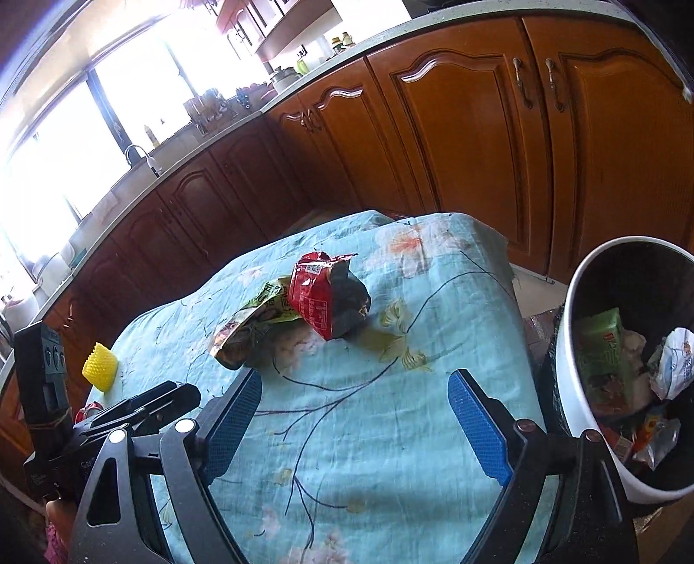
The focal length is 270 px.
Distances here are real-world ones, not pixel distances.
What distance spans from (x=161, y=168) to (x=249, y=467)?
187.0 centimetres

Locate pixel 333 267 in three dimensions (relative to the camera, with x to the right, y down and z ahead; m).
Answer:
(-0.014, -0.021, 0.189)

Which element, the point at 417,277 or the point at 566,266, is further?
the point at 566,266

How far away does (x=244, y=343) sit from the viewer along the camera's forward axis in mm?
233

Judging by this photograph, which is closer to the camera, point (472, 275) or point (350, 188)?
point (472, 275)

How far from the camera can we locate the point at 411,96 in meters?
0.554

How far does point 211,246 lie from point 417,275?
4.679 ft

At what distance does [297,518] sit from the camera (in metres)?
0.126

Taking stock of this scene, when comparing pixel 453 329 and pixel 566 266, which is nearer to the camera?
pixel 453 329

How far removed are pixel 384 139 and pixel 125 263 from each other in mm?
1413

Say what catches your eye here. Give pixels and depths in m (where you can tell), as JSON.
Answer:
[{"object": "green carton", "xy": [605, 360]}, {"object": "teal flowered tablecloth", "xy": [391, 434], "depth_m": 0.148}, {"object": "white-rimmed bin", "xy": [581, 355]}, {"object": "red wrapper", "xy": [321, 295], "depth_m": 0.193}]

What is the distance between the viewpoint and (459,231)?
0.846 feet

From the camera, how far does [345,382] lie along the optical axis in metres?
0.189

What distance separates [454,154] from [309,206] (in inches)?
44.03

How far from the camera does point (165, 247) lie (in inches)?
46.49

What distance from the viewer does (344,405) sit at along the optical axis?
0.176m

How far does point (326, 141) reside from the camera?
997 mm

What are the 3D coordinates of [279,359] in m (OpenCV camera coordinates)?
(-0.067, 0.057, 0.233)
